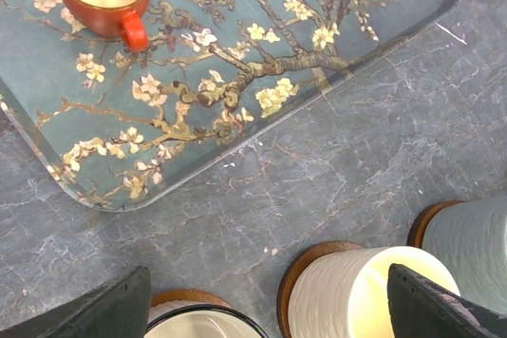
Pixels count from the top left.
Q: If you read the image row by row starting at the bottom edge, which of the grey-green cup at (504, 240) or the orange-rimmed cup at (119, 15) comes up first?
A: the grey-green cup
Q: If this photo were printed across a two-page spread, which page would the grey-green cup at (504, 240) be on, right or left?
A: right
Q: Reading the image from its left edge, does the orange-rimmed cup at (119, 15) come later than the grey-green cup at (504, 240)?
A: no
